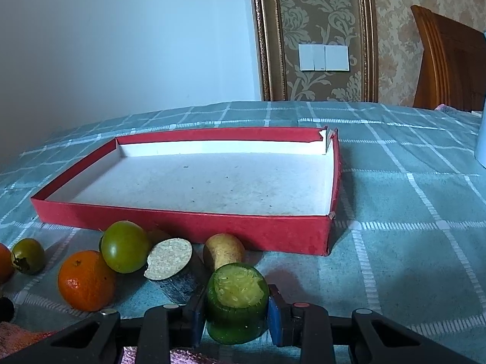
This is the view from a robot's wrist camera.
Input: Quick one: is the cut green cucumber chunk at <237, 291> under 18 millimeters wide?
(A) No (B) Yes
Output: (A)
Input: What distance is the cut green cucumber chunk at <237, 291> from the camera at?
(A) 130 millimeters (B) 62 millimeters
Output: (A)
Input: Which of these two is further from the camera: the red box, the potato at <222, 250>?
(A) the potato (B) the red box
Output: (B)
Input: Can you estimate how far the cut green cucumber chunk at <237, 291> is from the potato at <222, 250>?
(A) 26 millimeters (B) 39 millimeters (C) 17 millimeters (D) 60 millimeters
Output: (D)
